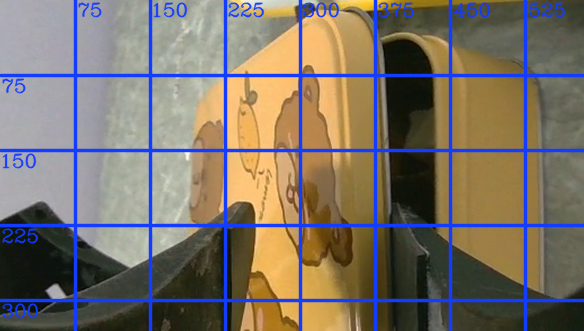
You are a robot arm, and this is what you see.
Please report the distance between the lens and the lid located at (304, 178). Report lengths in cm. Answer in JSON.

{"answer_cm": 15.1}

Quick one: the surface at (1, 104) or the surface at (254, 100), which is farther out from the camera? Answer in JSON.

{"answer": "surface at (1, 104)"}

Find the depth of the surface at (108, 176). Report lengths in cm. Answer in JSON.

{"answer_cm": 70.8}

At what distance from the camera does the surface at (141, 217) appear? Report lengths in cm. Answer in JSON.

{"answer_cm": 57.6}

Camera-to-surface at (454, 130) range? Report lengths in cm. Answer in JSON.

{"answer_cm": 14.0}

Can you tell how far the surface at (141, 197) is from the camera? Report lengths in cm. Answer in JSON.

{"answer_cm": 57.8}

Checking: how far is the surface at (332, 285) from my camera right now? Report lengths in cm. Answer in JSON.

{"answer_cm": 13.3}

